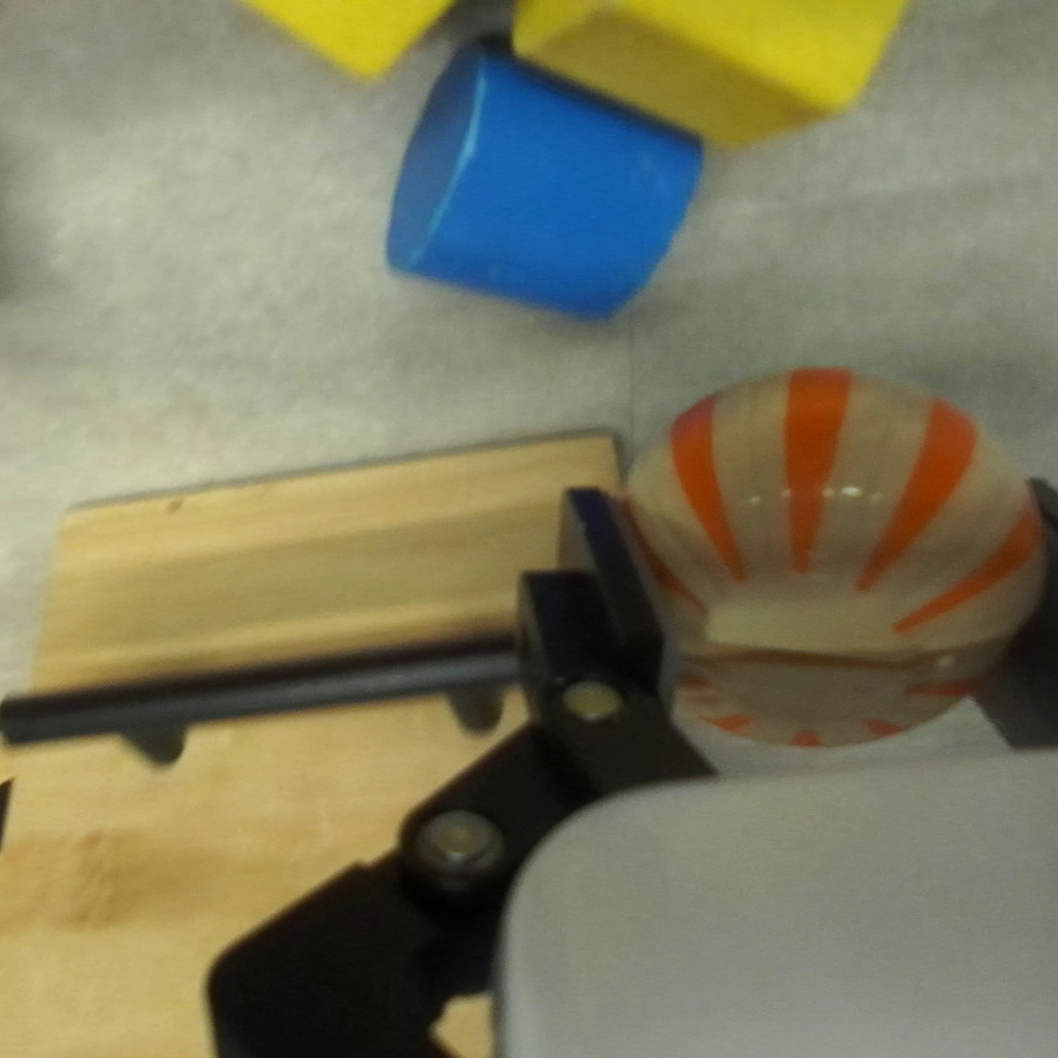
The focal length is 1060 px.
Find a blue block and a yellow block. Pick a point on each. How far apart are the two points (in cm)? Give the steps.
Blue block: pixel (546, 177), depth ≈ 16.4 cm
Yellow block: pixel (742, 68), depth ≈ 13.5 cm
Difference in the image plane ≈ 2.2 cm
Depth difference = 16.4 − 13.5 = 2.9 cm
Total distance = √(difference in the image plane² + depth difference²) = √(2.2² + 2.9²) = 3.6 cm
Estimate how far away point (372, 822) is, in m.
0.228
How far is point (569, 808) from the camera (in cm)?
10.3
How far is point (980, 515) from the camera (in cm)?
12.4
